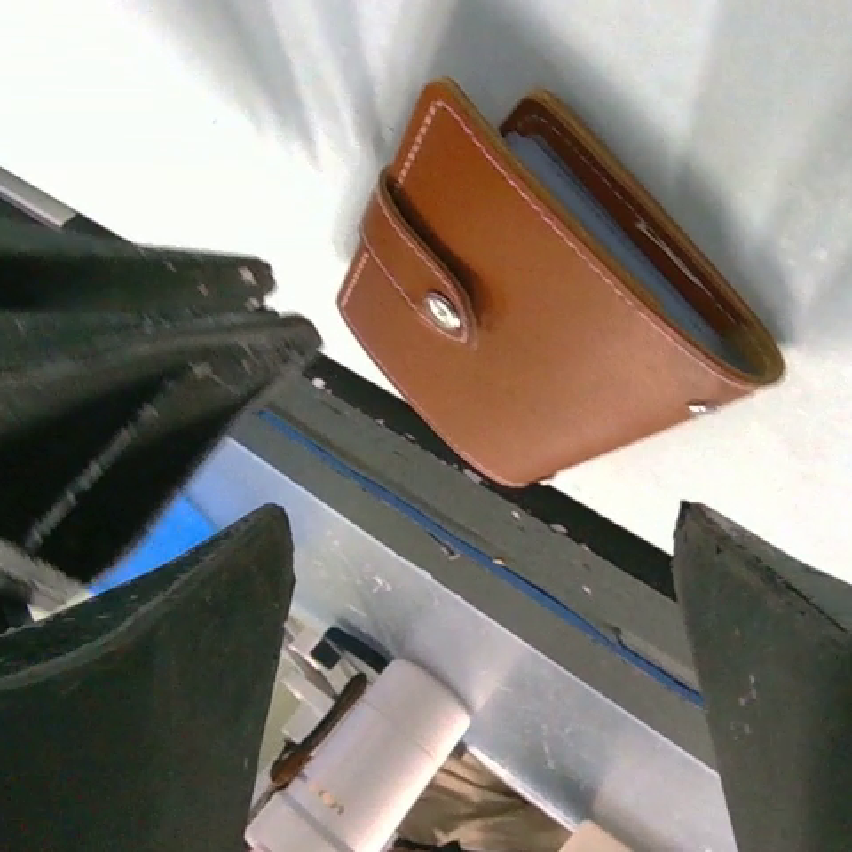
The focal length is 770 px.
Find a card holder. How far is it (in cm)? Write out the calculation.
Pixel: (549, 320)
Edges: (396, 156), (652, 432)
Apparent span = √((652 - 396)² + (432 - 156)²) = 376 px
True span ≈ 7.8 cm
Depth = focal length × true span / apparent span = 770 × 7.8 / 376 = 16.0 cm
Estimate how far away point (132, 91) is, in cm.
23.3
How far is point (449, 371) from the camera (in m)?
0.197
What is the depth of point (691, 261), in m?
0.139
